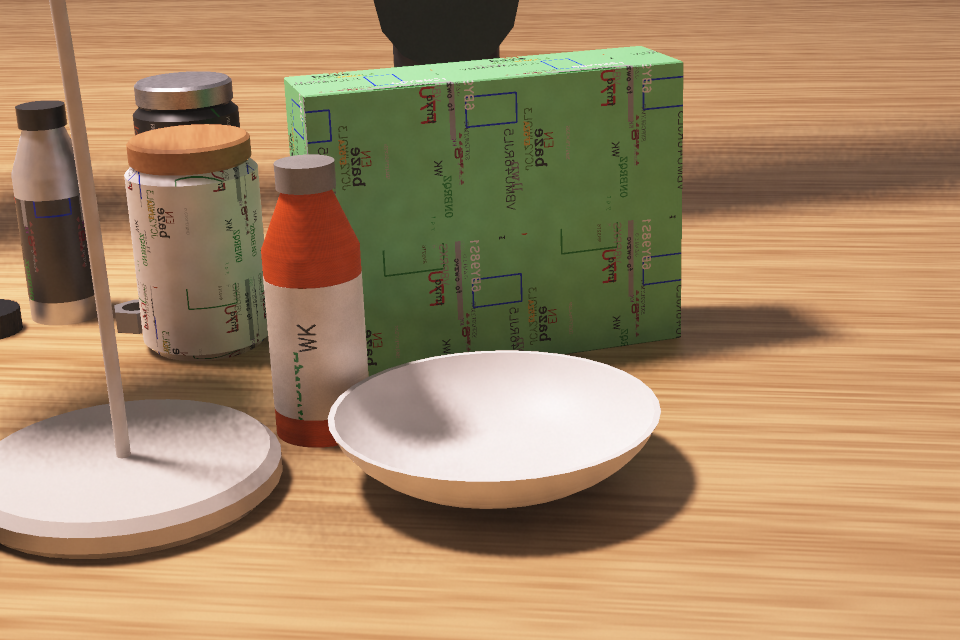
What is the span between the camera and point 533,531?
67.5 centimetres

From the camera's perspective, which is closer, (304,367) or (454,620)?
(454,620)

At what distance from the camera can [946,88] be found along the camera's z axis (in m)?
1.57

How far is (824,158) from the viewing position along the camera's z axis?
1308 millimetres

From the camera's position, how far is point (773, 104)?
1.53 m

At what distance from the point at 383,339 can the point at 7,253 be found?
16.16 inches

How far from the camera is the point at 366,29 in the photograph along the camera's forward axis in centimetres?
210.4

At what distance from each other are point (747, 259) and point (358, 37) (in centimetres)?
110.9

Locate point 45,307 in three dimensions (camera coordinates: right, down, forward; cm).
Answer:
(-27.7, -0.8, 96.0)

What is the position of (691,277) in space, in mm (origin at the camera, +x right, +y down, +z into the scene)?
(142, -28, 1009)

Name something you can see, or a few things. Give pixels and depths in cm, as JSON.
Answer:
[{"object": "box", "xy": [507, 199], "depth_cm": 84.0}, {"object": "jar", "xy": [197, 241], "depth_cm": 86.2}]

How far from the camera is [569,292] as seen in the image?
34.22 inches

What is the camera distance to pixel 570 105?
83.3cm

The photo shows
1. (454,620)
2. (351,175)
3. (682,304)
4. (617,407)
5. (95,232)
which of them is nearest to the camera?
(454,620)

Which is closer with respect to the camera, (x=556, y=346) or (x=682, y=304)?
(x=556, y=346)

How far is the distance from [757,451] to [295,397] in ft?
0.76

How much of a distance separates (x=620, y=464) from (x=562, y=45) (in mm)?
1307

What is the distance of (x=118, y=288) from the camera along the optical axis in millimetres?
1031
